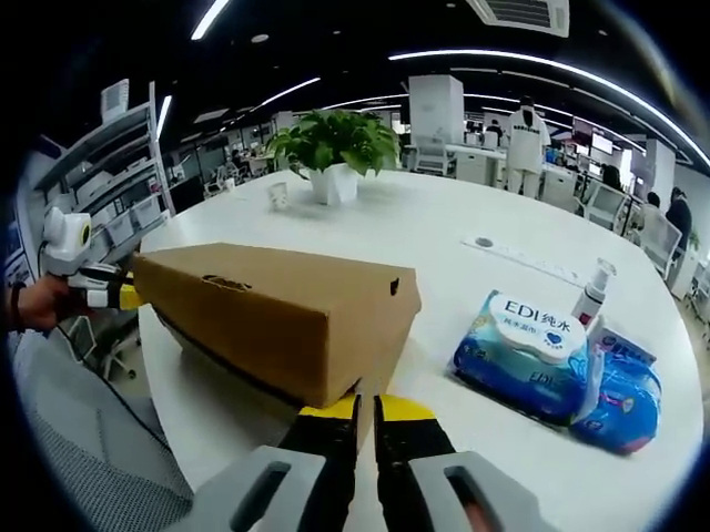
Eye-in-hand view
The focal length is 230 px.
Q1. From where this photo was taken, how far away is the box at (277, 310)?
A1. 8.3 centimetres

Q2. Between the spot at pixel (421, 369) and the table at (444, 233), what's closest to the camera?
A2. the spot at pixel (421, 369)

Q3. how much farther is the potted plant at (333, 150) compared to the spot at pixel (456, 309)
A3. 26.0 centimetres

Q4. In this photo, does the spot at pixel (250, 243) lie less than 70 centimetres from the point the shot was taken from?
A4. yes

